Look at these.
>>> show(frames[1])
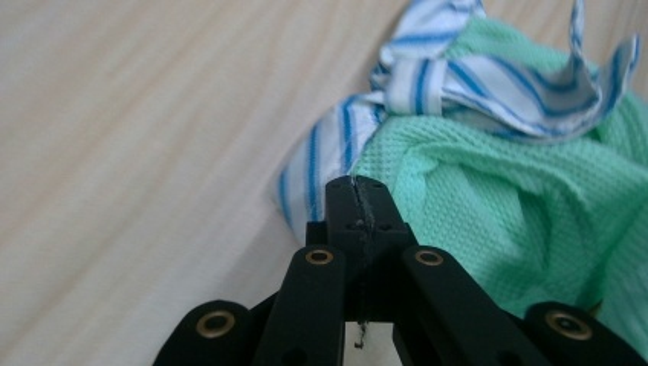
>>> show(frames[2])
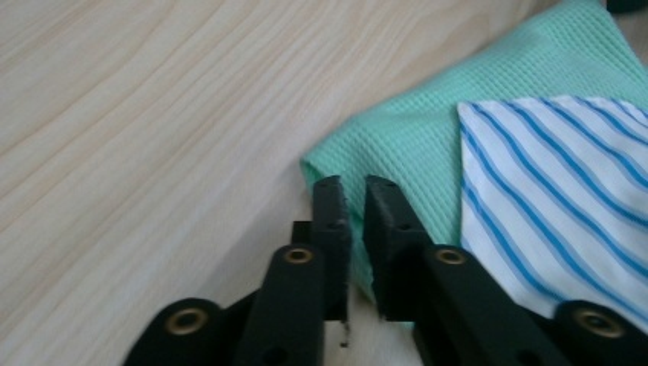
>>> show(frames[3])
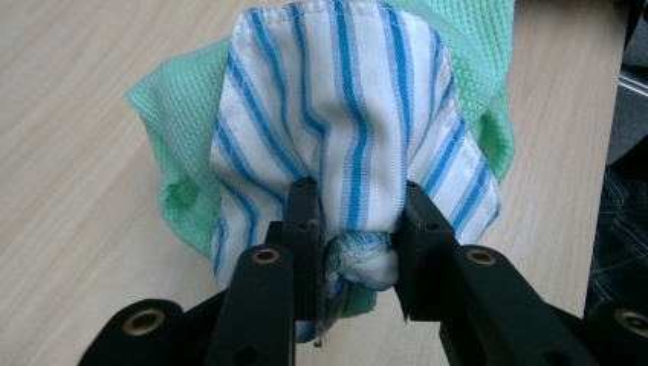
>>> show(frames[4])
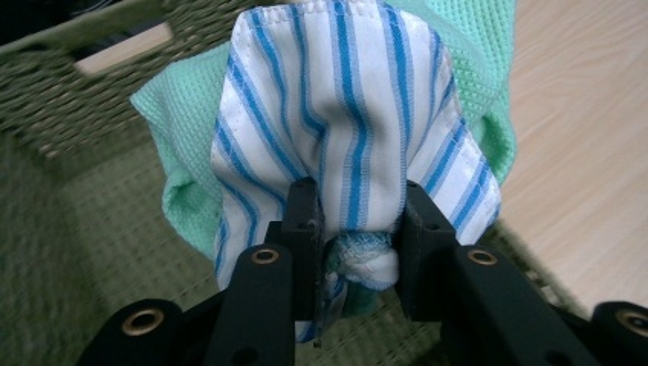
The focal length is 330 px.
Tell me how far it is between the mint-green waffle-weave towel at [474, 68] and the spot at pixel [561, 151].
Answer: about 28.2cm
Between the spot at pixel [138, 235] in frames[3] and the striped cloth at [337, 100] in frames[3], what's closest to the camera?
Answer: the striped cloth at [337, 100] in frames[3]
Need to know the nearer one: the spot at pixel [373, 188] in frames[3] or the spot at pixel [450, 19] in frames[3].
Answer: the spot at pixel [373, 188] in frames[3]
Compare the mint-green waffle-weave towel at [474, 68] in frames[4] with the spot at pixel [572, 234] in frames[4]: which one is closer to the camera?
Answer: the mint-green waffle-weave towel at [474, 68] in frames[4]
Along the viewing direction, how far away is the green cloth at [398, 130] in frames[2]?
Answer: about 12.7cm
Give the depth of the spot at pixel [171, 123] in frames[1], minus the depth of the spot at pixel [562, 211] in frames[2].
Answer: 2.5cm
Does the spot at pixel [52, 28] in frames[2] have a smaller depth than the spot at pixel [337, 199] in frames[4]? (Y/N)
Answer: N
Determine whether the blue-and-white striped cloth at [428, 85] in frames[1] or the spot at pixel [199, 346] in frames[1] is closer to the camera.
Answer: the spot at pixel [199, 346] in frames[1]
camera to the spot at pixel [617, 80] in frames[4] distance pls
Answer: about 35.5cm
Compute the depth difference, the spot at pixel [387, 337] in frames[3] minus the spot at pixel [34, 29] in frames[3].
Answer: about -4.9cm
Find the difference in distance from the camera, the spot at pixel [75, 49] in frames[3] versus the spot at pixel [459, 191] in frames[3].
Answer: about 13.2cm
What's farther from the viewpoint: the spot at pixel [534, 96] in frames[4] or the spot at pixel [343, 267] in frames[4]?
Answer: the spot at pixel [534, 96] in frames[4]
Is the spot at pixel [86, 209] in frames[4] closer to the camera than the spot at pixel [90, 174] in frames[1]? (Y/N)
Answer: N
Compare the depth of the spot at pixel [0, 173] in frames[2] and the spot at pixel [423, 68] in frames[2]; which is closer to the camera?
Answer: the spot at pixel [0, 173] in frames[2]
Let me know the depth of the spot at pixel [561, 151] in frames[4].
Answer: about 32.2cm
